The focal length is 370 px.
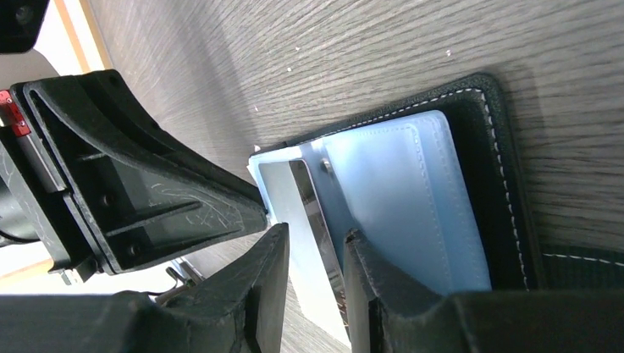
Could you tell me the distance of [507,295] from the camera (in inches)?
1.31

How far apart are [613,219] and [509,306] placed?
57 millimetres

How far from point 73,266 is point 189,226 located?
0.056m

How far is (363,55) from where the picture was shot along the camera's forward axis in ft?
0.378

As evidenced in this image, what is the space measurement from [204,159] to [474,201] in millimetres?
153

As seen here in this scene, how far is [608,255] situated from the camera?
73 millimetres

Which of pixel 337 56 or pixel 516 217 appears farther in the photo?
pixel 337 56

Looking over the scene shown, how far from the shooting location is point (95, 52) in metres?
0.545

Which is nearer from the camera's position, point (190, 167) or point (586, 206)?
point (586, 206)

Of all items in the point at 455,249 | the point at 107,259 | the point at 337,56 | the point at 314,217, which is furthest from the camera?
the point at 107,259

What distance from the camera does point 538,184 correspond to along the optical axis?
0.081 meters

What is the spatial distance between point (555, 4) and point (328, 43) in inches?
2.88

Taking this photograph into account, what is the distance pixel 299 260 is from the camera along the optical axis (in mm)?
178

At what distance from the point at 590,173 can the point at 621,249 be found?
1.7cm

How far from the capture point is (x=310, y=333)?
9.45 inches

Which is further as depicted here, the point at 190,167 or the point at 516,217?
the point at 190,167

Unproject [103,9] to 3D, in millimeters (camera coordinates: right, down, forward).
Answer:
(-261, -210, 471)

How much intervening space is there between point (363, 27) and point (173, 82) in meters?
0.245

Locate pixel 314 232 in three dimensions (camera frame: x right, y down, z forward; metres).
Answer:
(0.001, 0.023, 0.152)

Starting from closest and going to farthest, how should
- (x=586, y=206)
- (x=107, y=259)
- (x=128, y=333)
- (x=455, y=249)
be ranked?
(x=128, y=333) → (x=586, y=206) → (x=455, y=249) → (x=107, y=259)

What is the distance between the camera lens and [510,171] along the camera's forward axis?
3.28 inches

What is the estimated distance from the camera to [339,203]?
137 millimetres

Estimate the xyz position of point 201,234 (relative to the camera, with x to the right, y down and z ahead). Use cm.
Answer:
(-5.9, 3.1, 19.5)
